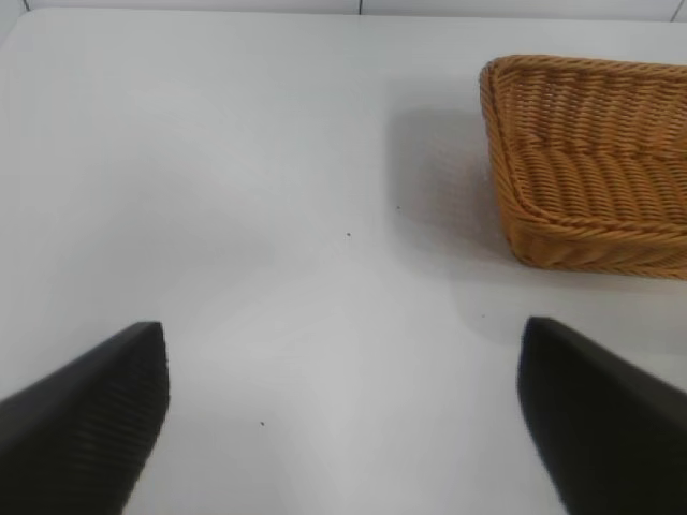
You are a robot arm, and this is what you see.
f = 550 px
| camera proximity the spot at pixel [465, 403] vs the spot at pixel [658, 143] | spot at pixel [465, 403] |
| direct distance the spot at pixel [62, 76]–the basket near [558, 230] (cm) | 49.3 |
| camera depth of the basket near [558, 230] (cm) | 36.6 |
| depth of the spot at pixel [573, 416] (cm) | 10.1 |
